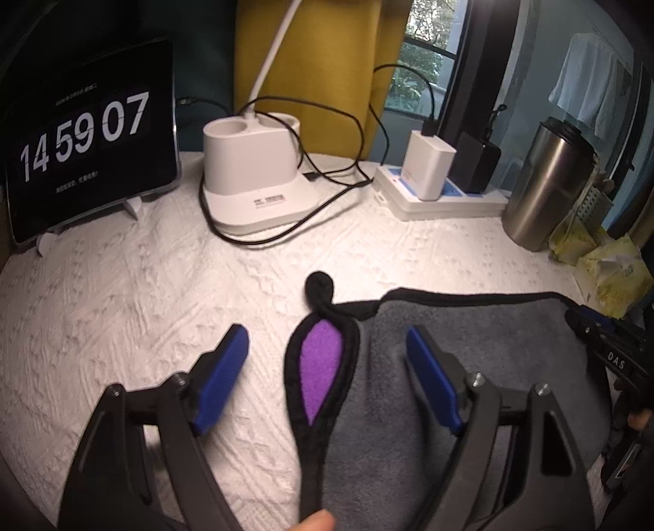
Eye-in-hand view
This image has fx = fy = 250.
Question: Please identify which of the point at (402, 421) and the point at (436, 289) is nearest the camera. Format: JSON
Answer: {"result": "point at (402, 421)"}

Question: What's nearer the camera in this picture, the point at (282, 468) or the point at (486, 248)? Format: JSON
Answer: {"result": "point at (282, 468)"}

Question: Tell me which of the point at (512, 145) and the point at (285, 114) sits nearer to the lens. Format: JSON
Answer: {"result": "point at (285, 114)"}

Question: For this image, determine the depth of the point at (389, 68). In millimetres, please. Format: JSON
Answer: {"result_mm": 190}

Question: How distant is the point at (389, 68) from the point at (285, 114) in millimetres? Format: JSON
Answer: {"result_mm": 118}

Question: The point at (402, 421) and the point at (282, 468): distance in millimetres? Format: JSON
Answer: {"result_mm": 63}

